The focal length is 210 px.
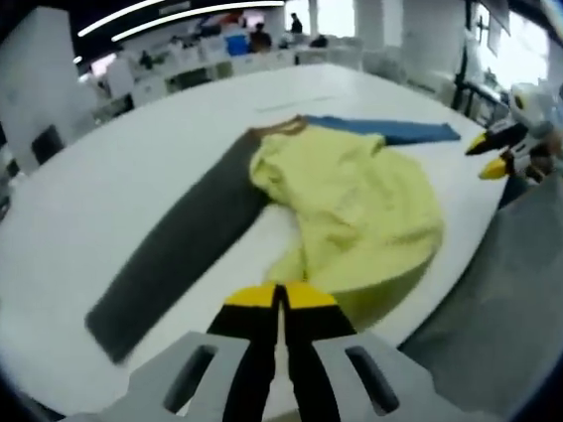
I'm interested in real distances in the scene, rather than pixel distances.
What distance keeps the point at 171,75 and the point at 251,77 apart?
5.050 ft

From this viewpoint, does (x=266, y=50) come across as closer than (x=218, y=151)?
No

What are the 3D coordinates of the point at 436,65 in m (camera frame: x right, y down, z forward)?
(3.211, -2.879, 2.632)

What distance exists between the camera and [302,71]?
2.959ft

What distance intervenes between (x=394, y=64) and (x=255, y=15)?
347.1 cm

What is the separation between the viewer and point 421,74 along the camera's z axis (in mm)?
3047

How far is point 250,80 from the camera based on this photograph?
0.823 meters

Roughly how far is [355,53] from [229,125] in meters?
2.633

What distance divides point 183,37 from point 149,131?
17.808 ft

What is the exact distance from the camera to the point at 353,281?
17.5 cm

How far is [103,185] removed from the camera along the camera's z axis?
35.7cm

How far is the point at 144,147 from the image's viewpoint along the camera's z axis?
456 millimetres

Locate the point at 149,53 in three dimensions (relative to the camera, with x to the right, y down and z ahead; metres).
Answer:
(-3.426, -3.984, 3.478)

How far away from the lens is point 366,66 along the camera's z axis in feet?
8.581

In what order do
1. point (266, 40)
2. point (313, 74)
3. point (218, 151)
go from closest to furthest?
point (218, 151) → point (313, 74) → point (266, 40)

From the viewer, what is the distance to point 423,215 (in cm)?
23.0

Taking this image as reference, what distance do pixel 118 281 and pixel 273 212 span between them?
23.5 cm

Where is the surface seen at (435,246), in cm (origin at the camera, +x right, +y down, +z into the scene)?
(19.1, 4.8, 21.0)

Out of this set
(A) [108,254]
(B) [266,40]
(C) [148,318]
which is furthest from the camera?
(B) [266,40]

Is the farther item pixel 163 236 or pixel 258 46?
pixel 258 46

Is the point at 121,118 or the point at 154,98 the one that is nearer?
the point at 121,118

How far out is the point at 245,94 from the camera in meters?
0.659

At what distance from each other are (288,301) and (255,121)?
1.568 ft
